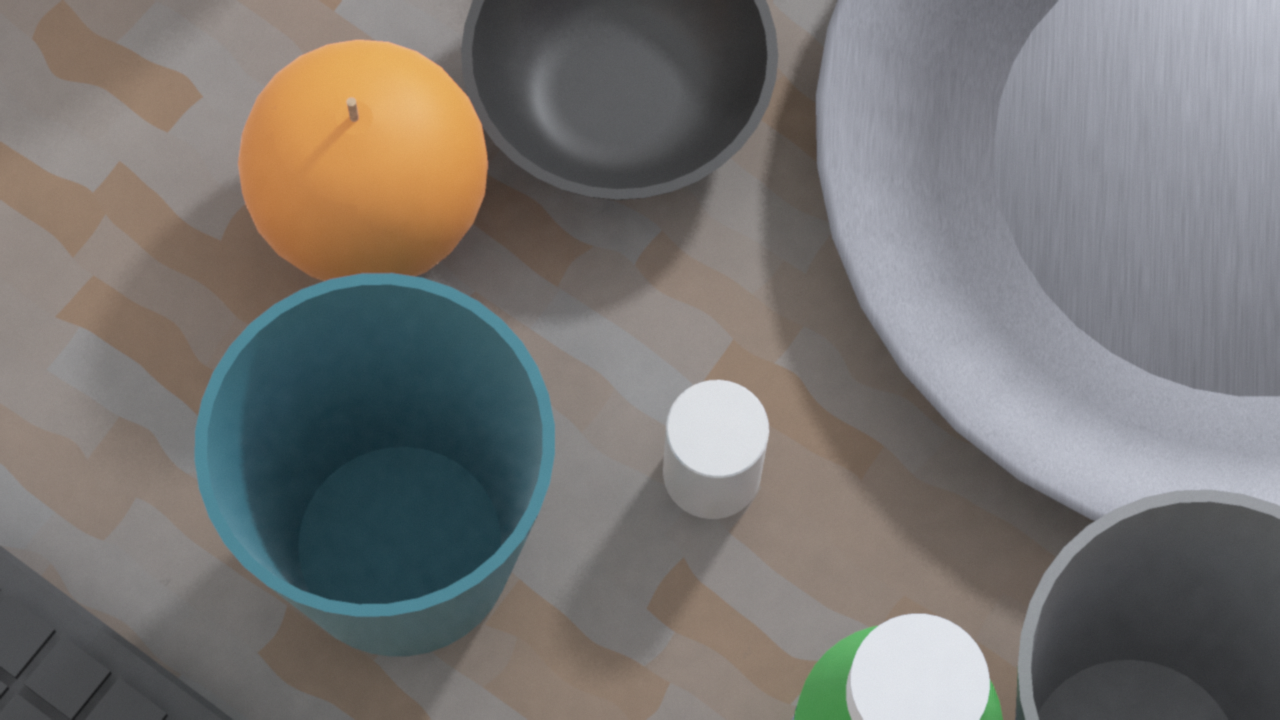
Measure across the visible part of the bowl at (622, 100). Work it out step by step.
Physical span ≈ 8.3 cm
Edges: (470, 100), (769, 100)
Apparent span = 769 - 470 = 299 px
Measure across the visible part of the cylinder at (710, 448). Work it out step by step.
Physical span ≈ 2.6 cm
Edges: (665, 441), (764, 457)
Apparent span = sqrt((764 - 665)^2 + (457 - 441)^2) = 100 px
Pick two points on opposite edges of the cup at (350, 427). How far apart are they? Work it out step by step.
Physical span ≈ 8.8 cm
Edges: (236, 339), (518, 555)
Apparent span = sqrt((518 - 236)^2 + (555 - 339)^2) = 355 px
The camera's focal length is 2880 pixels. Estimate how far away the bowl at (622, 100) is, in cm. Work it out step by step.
Distance = focal length * physical span / apparent span = 2880 * 8.3 / 299 = 79.9 cm
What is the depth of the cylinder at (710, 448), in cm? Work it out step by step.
Distance = focal length * physical span / apparent span = 2880 * 2.6 / 100 = 74.9 cm
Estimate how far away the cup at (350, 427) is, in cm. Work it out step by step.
Distance = focal length * physical span / apparent span = 2880 * 8.8 / 355 = 71.4 cm
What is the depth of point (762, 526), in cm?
78.7
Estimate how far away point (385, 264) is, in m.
0.77
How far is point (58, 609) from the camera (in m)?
0.76
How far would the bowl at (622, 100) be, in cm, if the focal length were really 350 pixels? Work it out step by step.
Distance = focal length * physical span / apparent span = 350 * 8.3 / 299 = 9.7 cm
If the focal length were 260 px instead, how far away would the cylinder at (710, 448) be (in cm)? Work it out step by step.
Distance = focal length * physical span / apparent span = 260 * 2.6 / 100 = 6.8 cm
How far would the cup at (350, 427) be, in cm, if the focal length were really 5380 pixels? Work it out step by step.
Distance = focal length * physical span / apparent span = 5380 * 8.8 / 355 = 133.4 cm
